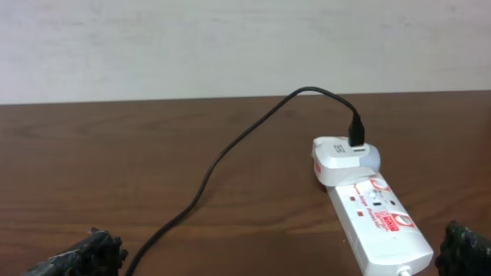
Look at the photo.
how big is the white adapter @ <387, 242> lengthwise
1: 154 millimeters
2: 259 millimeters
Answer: 1
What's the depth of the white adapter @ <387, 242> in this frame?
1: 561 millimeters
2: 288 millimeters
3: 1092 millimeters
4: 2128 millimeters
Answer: 2
